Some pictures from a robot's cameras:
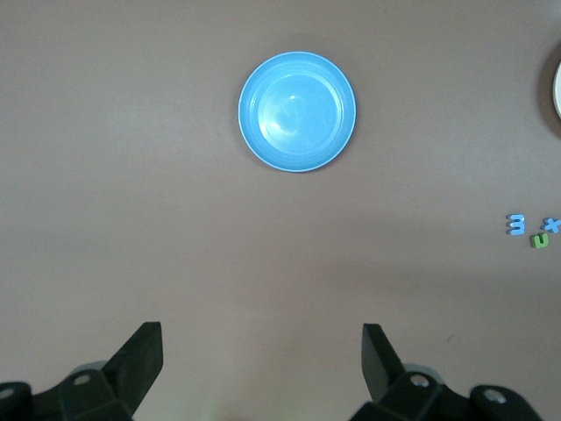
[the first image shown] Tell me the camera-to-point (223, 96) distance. About 60.2 centimeters
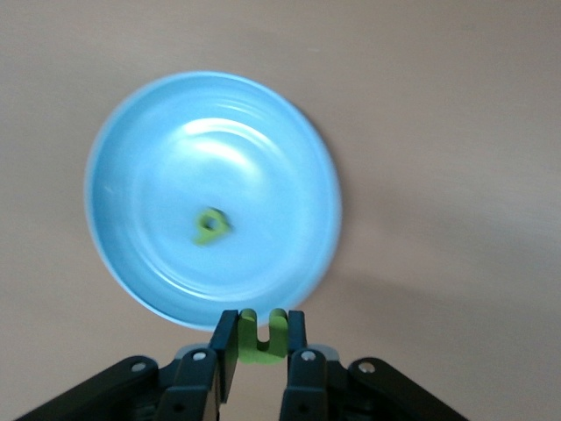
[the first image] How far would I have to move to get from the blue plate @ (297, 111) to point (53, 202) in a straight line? About 48.7 centimeters
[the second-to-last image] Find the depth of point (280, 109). About 59.4 centimeters
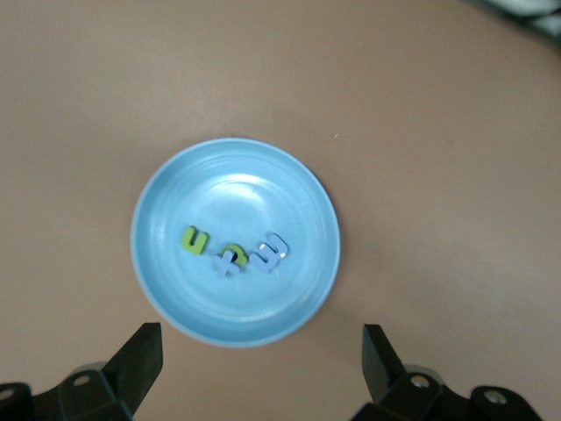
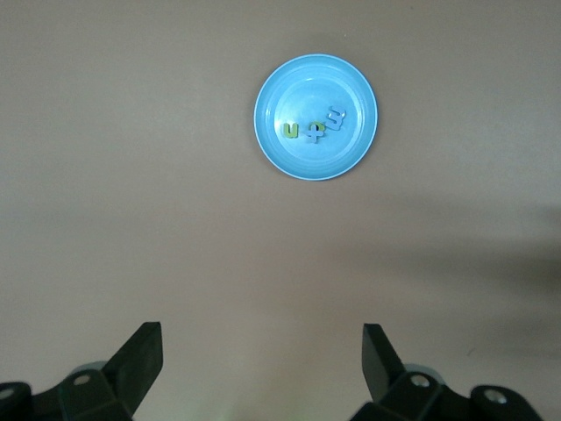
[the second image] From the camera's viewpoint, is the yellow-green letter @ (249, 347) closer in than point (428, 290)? Yes
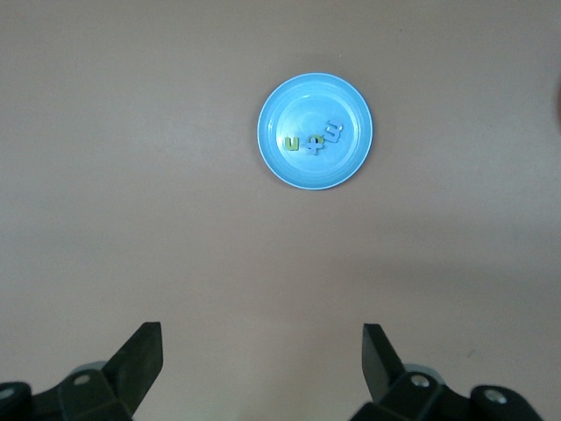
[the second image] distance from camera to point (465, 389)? About 27.9 centimeters
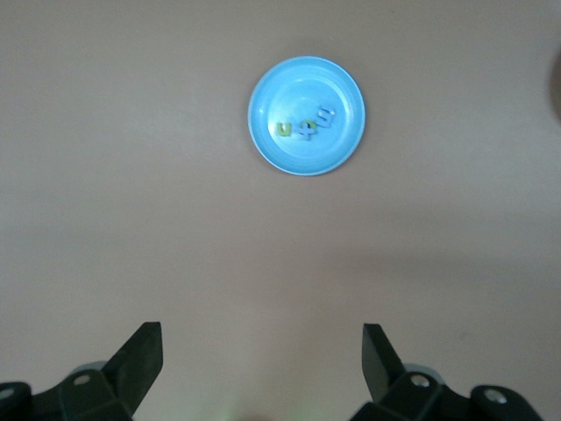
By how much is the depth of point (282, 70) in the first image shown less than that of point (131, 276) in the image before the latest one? 9.7 centimeters
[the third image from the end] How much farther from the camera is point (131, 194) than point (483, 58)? About 8.9 centimeters
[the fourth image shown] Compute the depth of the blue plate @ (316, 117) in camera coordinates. About 56.8 centimeters
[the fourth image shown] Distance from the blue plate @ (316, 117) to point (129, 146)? About 33.7 centimeters
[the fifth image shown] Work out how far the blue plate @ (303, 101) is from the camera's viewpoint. About 60.2 centimeters
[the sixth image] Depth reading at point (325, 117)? About 59.9 centimeters
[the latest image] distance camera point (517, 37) About 56.6 centimeters
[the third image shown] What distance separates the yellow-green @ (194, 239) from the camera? About 34.4 centimeters
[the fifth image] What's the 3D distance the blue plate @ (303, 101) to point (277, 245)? About 26.7 centimeters
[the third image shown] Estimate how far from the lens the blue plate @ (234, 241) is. About 34.1 centimeters
